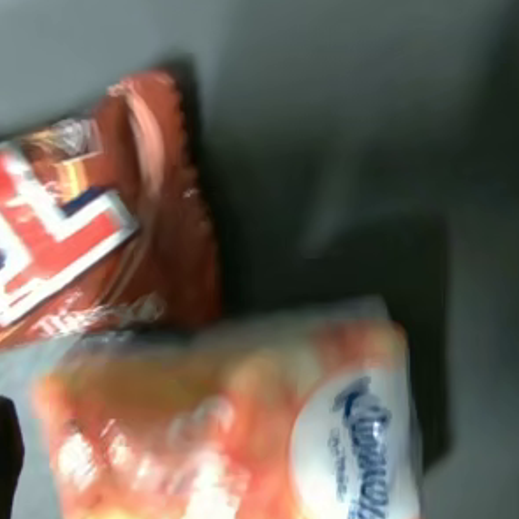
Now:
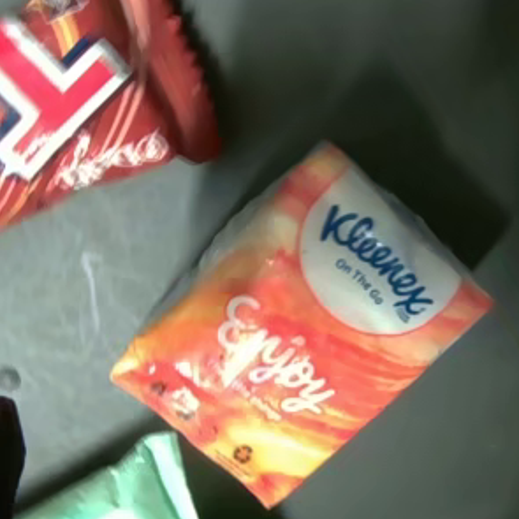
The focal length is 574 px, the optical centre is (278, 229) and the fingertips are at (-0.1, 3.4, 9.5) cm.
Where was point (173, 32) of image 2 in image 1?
[187, 184]
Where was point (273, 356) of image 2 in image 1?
out of view
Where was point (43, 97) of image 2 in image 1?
[37, 244]
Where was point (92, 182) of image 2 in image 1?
[74, 333]
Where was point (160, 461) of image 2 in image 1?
out of view
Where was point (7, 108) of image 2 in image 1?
out of view
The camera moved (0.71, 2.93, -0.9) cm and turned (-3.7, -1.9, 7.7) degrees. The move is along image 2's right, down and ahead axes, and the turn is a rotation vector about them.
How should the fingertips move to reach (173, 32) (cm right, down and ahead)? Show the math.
Same point in image 1: (187, 184)
Lens distortion: small
Corrected for the turn = (187, 184) rotated by (3.7, 1.9, -7.7) degrees = (198, 158)
Shift in y = 158 − 32 = 126 px
Pixels from centre = 158 − 229 = -71 px
Depth = (focal length × move down − pixels from centre × move ahead) / shift = (574 × 2.93 − (-71) × (-0.9)) / 126 = (1681.82 − 63.9) / 126 = 1617.92 / 126 = 12.8 cm
Right of the camera = (x − centre x) × depth / focal length = (173 − 278) × 12.8 / 574 = -2.3 cm
Down from the camera = (y − centre y) × depth / focal length = (32 − 229) × 12.8 / 574 = -4.4 cm
From the fingertips = (right, down, depth) − fingertips = (-2.3, -4.4, 12.8) − (-0.1, 3.4, 9.5) = (-2.2, -7.8, 3.3) cm
Would the fingertips close on that exact spot? no
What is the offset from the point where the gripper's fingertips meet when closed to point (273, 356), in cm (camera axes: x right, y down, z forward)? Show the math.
Same point in image 1: out of view, so can't triangulate
Depth ≈ 11.7 cm
Right of the camera = (x − centre x) × depth / focal length = (273 − 278) × 11.7 / 574 = -0.1 cm
Down from the camera = (y − centre y) × depth / focal length = (356 − 229) × 11.7 / 574 = 2.6 cm
From the fingertips = (right, down, depth) − fingertips = (-0.1, 2.6, 11.7) − (-0.1, 3.4, 9.5) = (0.0, -0.8, 2.2) cm
Would the fingertips close on that exact spot? no
